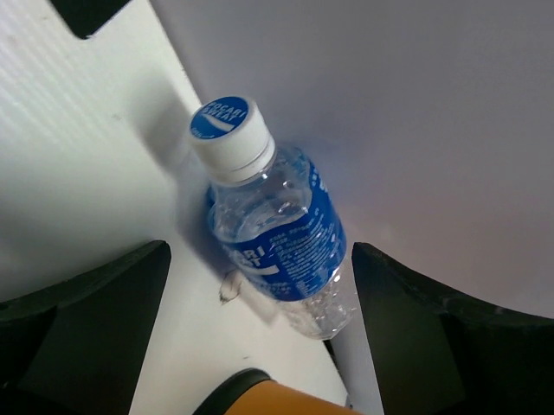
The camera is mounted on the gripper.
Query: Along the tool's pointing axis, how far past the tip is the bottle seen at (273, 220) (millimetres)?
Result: 9 millimetres in the pointing direction.
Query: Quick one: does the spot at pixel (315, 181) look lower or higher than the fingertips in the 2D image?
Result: The spot at pixel (315, 181) is higher in the 2D image.
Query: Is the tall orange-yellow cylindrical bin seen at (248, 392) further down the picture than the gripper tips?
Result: Yes.
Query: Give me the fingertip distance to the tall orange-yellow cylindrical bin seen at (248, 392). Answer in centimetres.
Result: Around 12.8 centimetres to the tall orange-yellow cylindrical bin seen at (248, 392).
